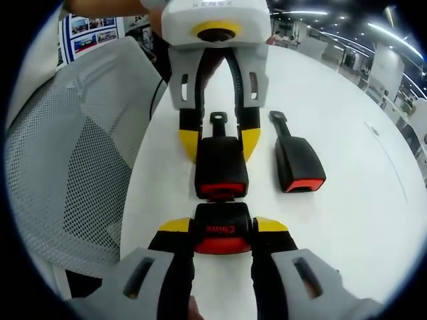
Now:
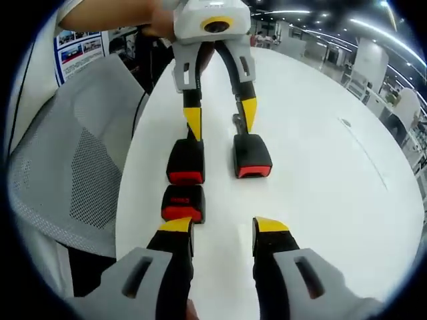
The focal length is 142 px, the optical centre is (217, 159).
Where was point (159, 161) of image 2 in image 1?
[183, 164]
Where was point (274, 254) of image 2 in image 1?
on the gripper
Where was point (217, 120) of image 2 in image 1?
hidden
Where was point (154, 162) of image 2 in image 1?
[176, 165]
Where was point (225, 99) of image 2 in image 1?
hidden
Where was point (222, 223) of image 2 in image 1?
hidden
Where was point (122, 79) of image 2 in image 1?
[138, 65]
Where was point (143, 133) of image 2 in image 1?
[161, 127]
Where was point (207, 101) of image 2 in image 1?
hidden
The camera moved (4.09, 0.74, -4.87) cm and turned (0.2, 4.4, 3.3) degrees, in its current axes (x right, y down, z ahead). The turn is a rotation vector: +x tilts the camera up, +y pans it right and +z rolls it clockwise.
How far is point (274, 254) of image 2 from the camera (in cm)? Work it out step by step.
Same point in image 1: it moves with the camera, so can't triangulate
Estimated depth ≈ 6.0 cm
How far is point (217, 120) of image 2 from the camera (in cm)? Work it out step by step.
Same point in image 1: hidden, so can't triangulate
Estimated depth ≈ 30.0 cm
